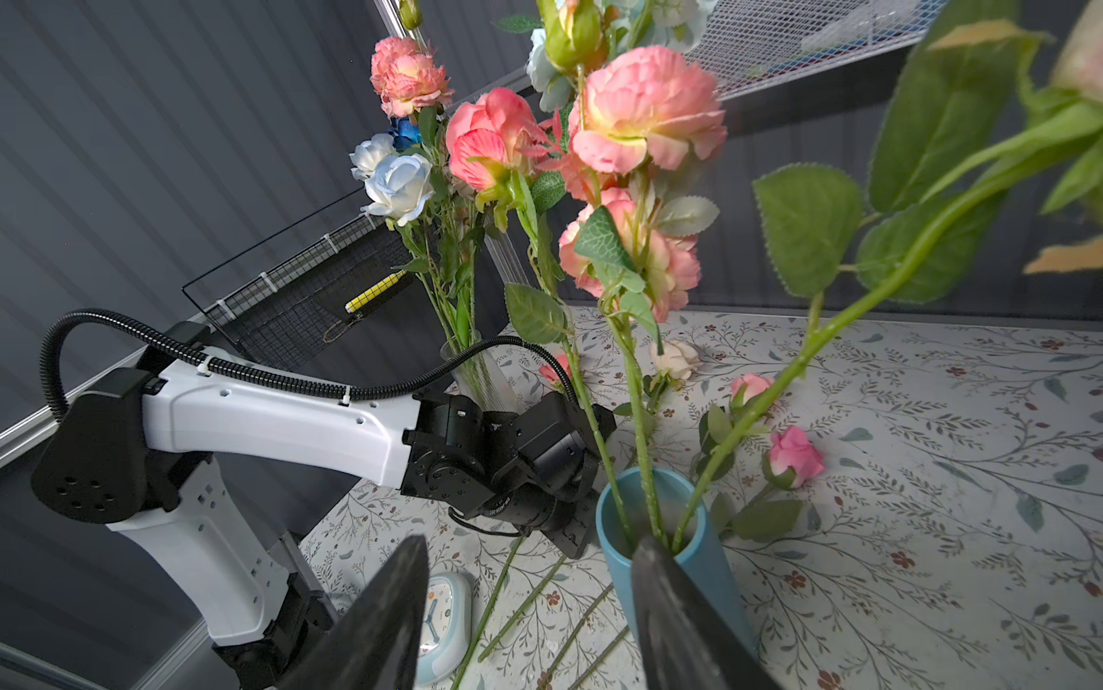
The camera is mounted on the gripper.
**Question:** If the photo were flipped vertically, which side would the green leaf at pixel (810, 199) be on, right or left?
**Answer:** right

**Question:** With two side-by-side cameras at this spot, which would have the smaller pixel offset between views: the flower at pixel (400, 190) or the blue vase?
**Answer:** the flower

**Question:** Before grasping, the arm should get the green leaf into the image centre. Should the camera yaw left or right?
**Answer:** right

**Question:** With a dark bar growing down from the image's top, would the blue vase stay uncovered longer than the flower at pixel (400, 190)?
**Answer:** yes

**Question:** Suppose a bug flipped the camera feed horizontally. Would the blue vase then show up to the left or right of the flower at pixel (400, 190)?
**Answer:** left

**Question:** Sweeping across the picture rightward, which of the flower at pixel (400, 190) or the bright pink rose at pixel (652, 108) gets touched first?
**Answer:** the flower

